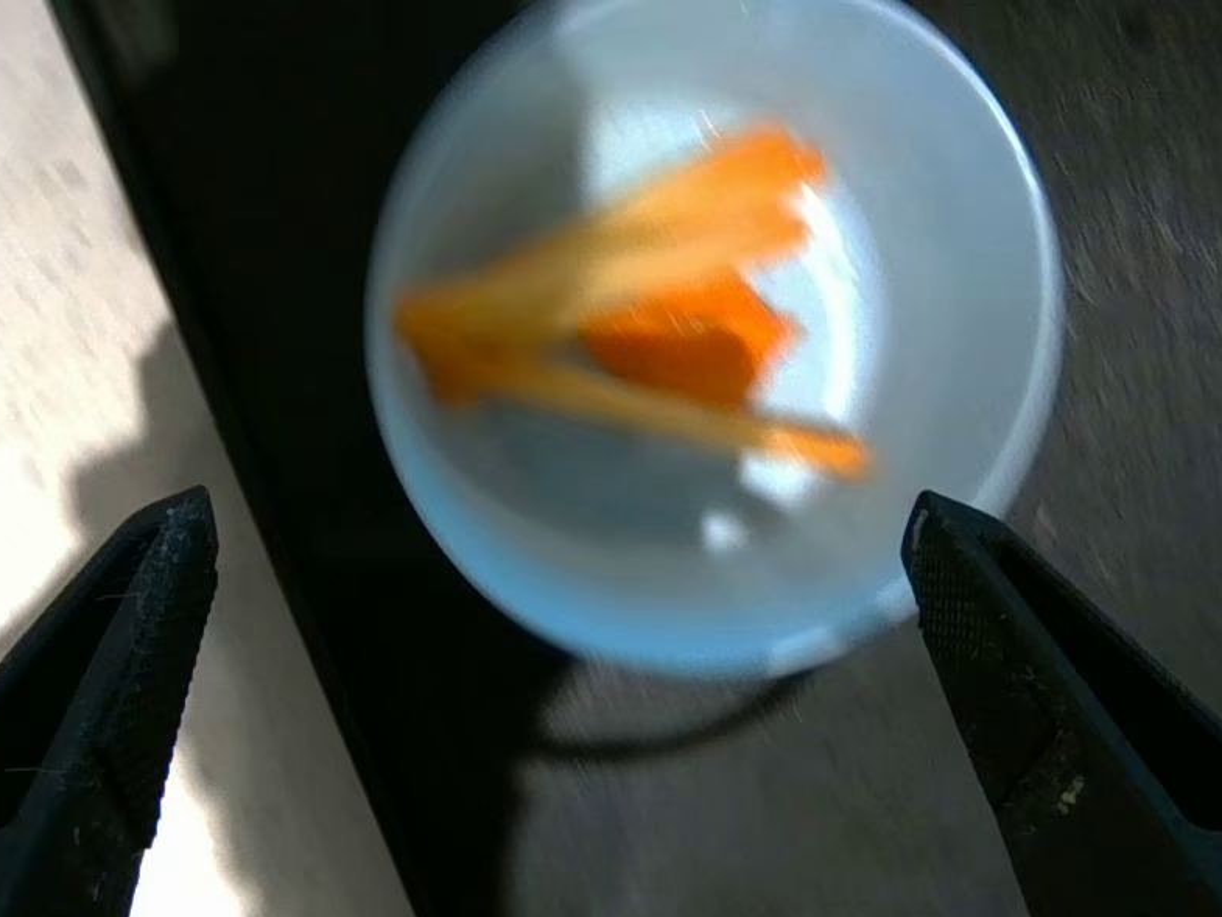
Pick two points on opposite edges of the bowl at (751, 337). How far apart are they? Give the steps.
Real size ≈ 12.6 cm
Opposite edges: (366, 337), (1060, 337)
Apparent size = 1060 − 366 = 694 px
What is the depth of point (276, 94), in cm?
21.1
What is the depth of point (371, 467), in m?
0.230
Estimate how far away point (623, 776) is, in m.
0.253
